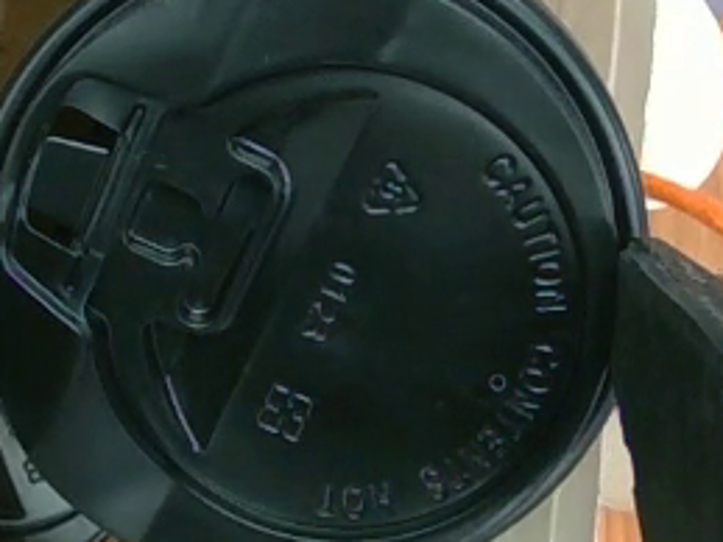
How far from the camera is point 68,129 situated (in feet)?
0.450

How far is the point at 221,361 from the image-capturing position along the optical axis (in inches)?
5.74

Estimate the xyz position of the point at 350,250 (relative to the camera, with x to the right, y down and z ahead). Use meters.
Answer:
(-0.001, -0.003, 0.144)

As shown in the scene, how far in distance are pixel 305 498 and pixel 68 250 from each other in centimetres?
4.2

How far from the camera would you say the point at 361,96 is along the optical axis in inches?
5.48

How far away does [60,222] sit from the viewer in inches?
5.49

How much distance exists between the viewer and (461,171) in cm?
14.1

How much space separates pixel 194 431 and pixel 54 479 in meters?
0.018

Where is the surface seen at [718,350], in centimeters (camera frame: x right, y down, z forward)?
(3.1, 0.7, 10.5)

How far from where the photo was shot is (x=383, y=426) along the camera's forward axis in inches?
5.84

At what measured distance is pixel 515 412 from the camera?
14.8 cm

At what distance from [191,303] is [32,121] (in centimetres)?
2.8

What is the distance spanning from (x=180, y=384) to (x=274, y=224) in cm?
2.2

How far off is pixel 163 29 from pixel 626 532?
45.8cm

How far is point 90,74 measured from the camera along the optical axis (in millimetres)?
136

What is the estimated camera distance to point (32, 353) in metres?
0.143

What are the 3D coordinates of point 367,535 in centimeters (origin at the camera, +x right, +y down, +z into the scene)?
(0.1, 3.2, 15.2)
